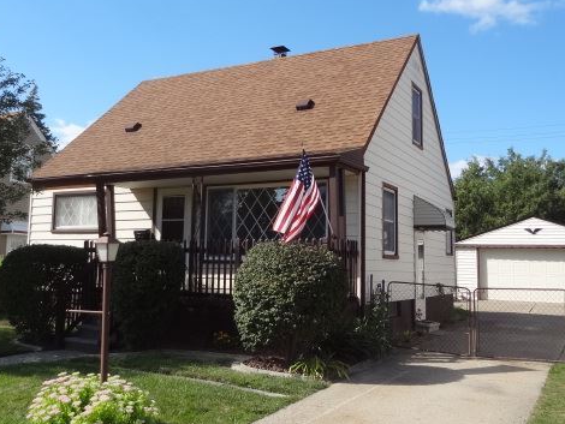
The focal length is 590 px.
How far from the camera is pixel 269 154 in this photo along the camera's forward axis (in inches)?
425

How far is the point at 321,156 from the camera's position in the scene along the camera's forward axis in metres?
9.81

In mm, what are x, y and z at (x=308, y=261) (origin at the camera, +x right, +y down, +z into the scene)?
(367, 700, 8449)

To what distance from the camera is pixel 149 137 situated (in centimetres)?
1411

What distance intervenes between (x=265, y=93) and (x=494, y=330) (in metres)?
8.07

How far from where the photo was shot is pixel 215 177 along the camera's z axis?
1218 cm

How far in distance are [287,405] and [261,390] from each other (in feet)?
2.23

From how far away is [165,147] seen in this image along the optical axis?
13134 mm

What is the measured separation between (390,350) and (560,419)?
4280mm

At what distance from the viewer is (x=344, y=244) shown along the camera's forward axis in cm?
981

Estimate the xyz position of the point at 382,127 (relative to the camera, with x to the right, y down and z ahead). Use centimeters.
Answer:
(208, -175, 1223)

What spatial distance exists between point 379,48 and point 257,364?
9.12 metres

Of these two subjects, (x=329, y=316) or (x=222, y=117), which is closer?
(x=329, y=316)

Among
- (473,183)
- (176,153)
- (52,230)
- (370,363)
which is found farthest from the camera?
(473,183)

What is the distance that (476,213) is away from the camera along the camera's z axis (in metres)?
42.2

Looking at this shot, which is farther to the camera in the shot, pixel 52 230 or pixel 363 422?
pixel 52 230

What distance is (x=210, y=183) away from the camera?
12.5 meters

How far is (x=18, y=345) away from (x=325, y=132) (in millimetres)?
6843

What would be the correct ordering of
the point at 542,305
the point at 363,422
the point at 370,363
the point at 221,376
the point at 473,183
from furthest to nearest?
the point at 473,183
the point at 542,305
the point at 370,363
the point at 221,376
the point at 363,422

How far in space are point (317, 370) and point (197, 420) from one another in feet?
8.75

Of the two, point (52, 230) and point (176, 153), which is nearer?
point (176, 153)

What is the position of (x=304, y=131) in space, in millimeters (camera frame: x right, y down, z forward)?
(440, -1601, 11684)

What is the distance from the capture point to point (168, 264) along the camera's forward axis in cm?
991
